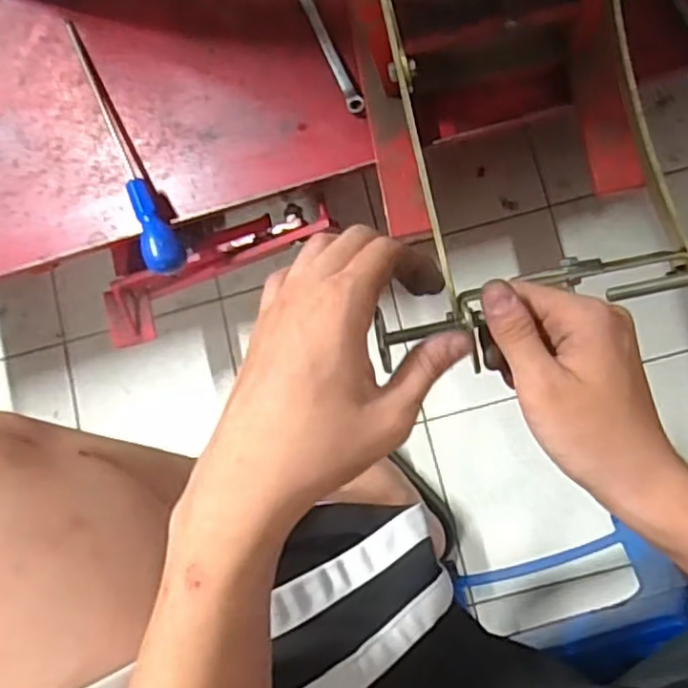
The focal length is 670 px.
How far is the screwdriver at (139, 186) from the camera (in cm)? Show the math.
Edges: (65, 22), (184, 266)
Actual size parallel to the image plane: about 24.9 cm
Apparent size = sqrt((184 - 65)^2 + (266 - 22)^2) = 271 px
Distance from the camera = focal length * actual size / apparent size = 670 * 24.9 / 271 = 61.6 cm
